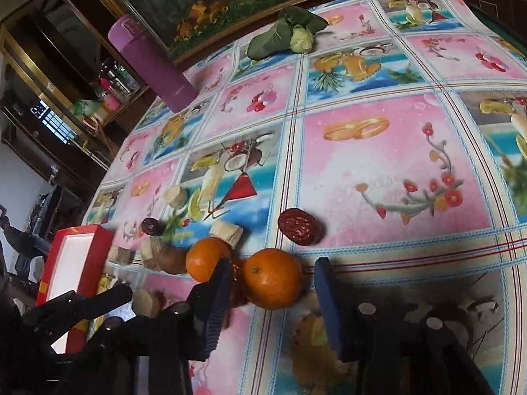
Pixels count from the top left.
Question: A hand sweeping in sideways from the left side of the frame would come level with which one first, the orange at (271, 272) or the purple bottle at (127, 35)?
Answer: the purple bottle

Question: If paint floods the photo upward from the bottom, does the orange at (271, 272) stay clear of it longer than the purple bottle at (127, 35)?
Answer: no

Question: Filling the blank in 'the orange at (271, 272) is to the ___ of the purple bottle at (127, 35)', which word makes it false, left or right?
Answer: left

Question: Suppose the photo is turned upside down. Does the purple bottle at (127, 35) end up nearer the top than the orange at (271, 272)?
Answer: no

